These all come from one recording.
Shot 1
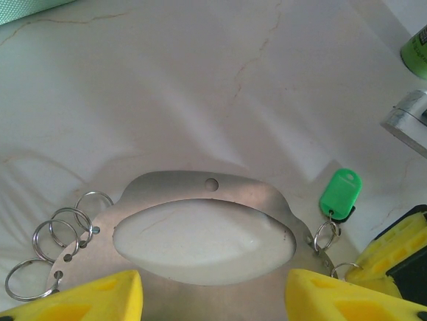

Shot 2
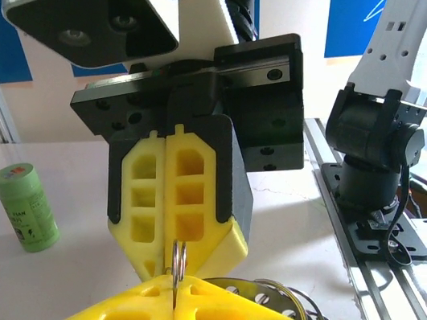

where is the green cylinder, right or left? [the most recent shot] left
